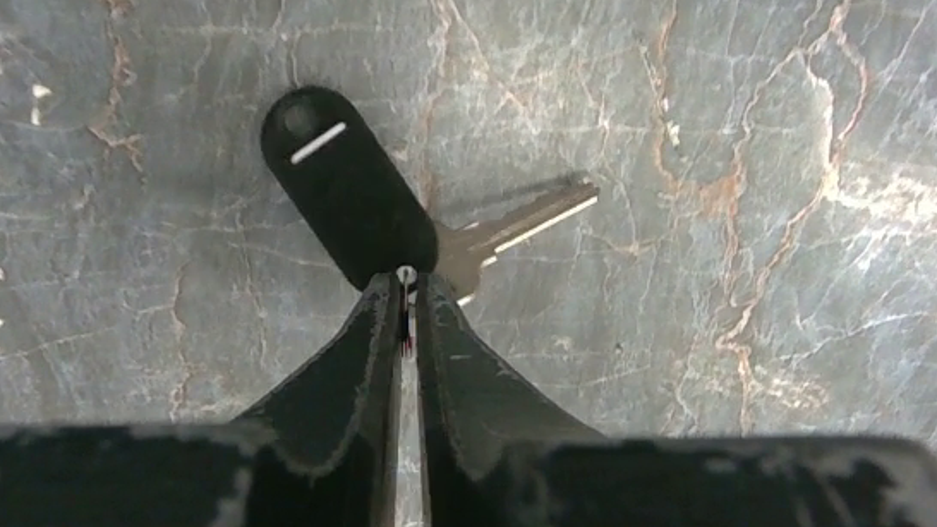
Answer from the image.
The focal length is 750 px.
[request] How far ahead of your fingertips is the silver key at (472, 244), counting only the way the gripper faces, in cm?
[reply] Roughly 2.1 centimeters.
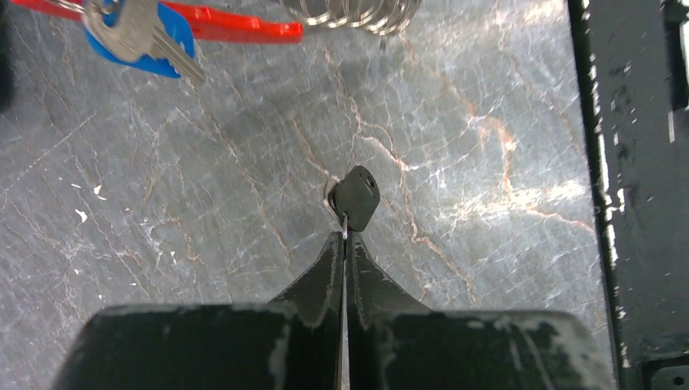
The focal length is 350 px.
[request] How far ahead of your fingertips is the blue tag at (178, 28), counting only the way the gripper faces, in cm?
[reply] Roughly 3.9 centimeters.
